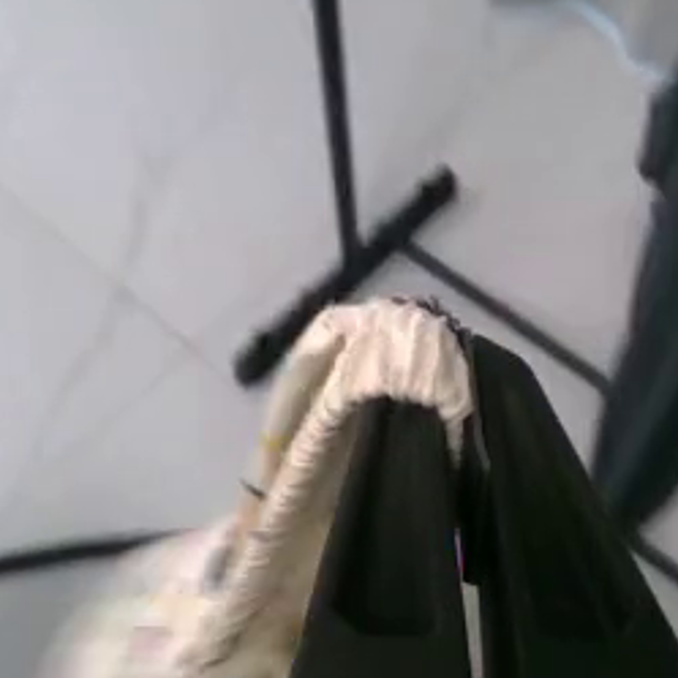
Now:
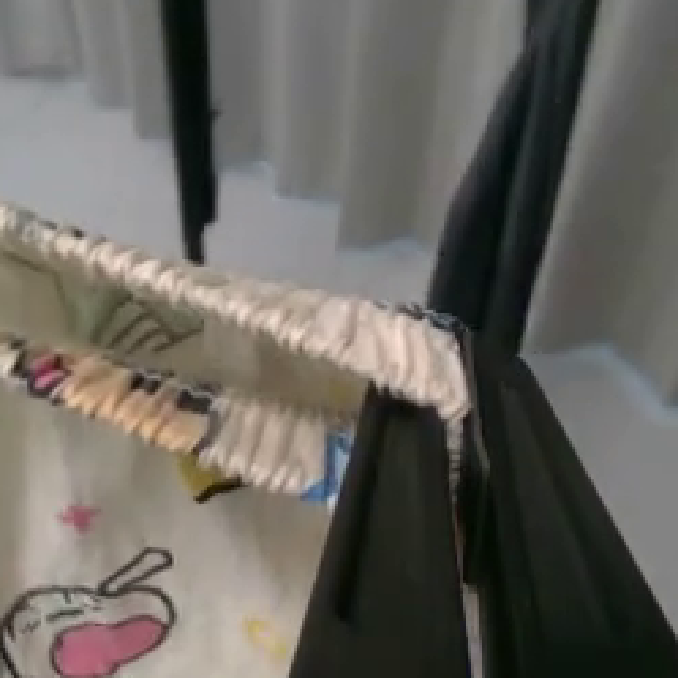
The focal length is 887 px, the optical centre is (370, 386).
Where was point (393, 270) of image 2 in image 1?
[555, 35]
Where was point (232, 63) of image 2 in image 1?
out of view
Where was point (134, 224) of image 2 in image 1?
out of view
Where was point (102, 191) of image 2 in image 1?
out of view
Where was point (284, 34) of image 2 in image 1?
out of view
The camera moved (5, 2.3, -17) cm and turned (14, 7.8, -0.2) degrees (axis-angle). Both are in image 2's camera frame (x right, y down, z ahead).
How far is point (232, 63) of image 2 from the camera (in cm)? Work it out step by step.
Match in image 1: out of view, so can't triangulate
Depth ≈ 159.9 cm
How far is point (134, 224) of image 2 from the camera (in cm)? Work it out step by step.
Match in image 1: out of view, so can't triangulate
Depth ≈ 164.0 cm
